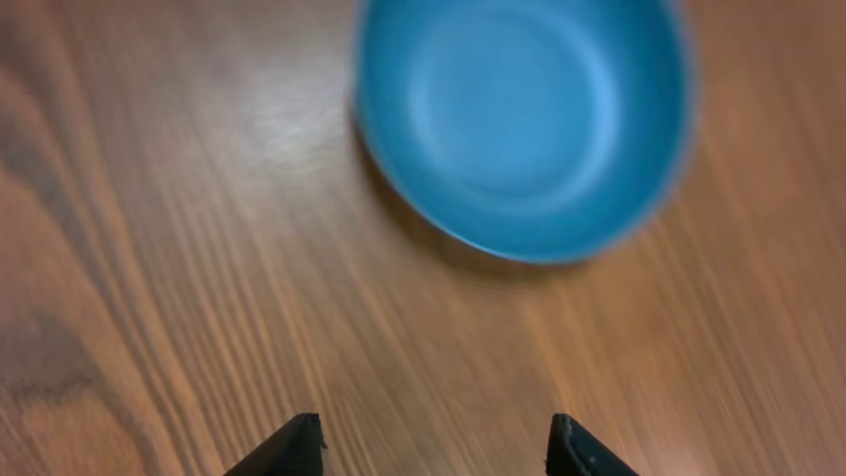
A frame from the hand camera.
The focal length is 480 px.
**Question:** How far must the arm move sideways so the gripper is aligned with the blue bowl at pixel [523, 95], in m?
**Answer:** For the blue bowl at pixel [523, 95]: 0.054 m right.

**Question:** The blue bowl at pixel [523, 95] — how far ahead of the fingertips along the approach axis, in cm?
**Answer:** About 25.4 cm, forward only.

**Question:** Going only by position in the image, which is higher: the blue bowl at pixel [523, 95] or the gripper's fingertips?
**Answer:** In the image, the blue bowl at pixel [523, 95] appears higher than the gripper's fingertips.

